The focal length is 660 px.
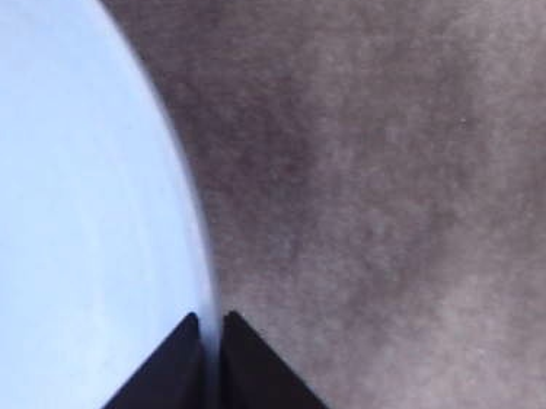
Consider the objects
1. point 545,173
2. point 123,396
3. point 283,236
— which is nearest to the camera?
point 123,396

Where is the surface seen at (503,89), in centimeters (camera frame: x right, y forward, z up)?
(6.1, 18.0, 3.1)

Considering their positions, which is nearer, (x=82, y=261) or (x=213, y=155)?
(x=82, y=261)

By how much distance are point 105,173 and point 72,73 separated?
0.073 ft

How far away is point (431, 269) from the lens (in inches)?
7.31

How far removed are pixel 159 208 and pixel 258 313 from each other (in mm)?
81

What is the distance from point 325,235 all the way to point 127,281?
0.07 m

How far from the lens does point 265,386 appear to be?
94 mm

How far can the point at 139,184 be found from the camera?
0.13m

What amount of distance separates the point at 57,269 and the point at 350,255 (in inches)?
3.33

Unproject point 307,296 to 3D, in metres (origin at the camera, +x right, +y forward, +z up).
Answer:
(0.010, 0.199, -0.027)

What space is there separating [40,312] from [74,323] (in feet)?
0.04

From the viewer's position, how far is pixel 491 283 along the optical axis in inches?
7.08

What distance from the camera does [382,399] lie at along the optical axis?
0.623 ft

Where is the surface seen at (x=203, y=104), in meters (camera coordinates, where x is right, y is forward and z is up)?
(-0.023, 0.215, 0.033)

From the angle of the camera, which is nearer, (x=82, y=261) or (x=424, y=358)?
(x=82, y=261)

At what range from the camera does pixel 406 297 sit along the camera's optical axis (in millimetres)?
188

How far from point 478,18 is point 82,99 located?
0.364ft

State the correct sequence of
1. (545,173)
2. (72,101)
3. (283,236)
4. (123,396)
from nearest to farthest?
(123,396), (72,101), (545,173), (283,236)

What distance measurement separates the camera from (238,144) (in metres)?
0.21

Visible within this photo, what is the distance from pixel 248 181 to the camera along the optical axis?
20.8 cm

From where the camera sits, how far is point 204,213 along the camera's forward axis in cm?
21.3

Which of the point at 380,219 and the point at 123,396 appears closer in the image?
the point at 123,396
